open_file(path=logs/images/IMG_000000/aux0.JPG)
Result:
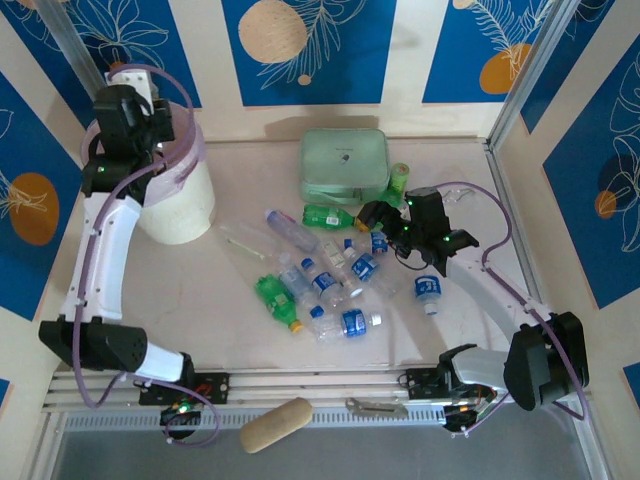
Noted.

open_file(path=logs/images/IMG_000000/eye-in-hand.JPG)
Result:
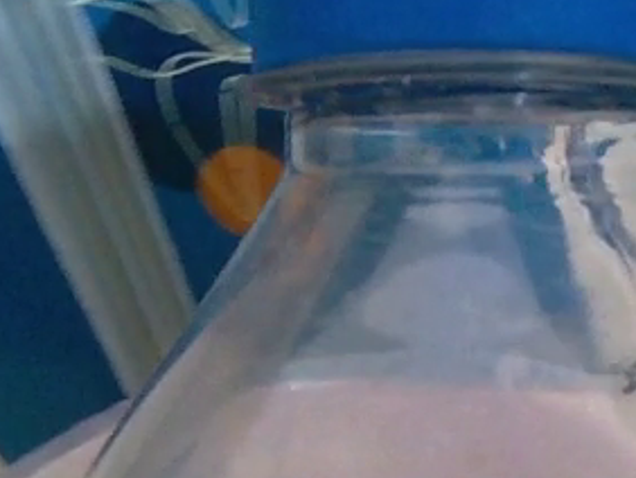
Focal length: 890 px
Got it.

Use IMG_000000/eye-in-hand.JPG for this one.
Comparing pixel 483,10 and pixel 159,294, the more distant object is pixel 159,294.
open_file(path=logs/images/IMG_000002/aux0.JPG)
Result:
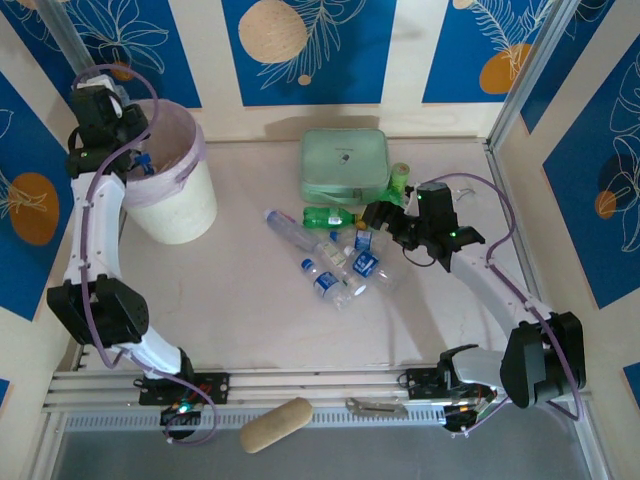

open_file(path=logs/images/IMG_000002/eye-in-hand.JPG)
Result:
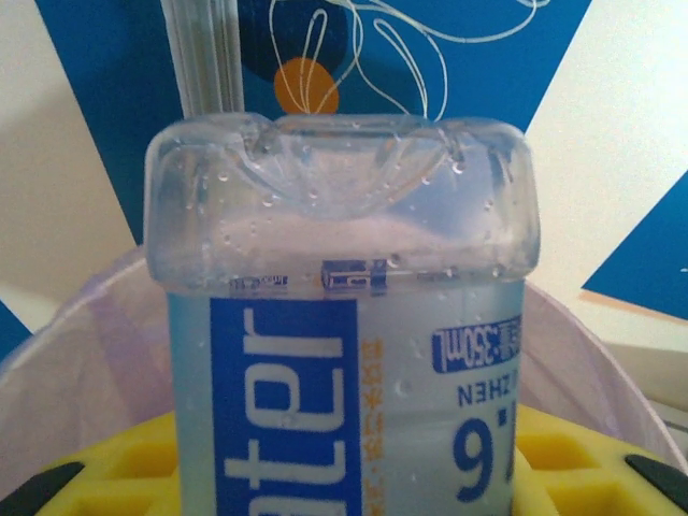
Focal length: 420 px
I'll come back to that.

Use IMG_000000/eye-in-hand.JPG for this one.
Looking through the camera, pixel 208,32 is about 45 cm away.
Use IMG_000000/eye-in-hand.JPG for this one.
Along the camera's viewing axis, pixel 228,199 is 51 cm out.
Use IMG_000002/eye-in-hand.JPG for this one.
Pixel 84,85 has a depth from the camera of 26 cm.
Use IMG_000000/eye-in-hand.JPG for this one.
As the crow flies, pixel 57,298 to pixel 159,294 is 6 cm.
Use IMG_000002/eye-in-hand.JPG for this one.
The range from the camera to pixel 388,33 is 32 cm.
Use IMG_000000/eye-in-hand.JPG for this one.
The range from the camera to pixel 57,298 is 51 cm.
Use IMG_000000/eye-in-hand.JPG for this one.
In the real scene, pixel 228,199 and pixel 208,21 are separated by 10 cm, point to point.
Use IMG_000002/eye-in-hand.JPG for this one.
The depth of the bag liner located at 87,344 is 18 cm.
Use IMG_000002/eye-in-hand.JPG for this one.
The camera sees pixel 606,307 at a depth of 44 cm.
